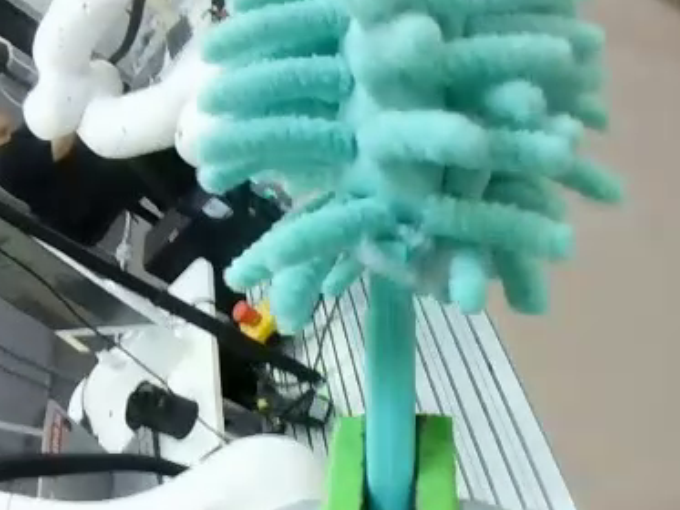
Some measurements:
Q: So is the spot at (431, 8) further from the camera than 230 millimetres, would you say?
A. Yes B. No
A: B.
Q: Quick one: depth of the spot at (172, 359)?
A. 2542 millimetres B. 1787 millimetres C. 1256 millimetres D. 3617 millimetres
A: C.
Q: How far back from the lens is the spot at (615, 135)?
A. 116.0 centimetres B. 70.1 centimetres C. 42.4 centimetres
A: B.
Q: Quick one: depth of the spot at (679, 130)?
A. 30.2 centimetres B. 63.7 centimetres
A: B.
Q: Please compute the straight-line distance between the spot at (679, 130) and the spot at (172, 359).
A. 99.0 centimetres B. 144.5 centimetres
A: A.
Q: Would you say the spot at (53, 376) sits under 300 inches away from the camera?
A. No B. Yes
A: B.
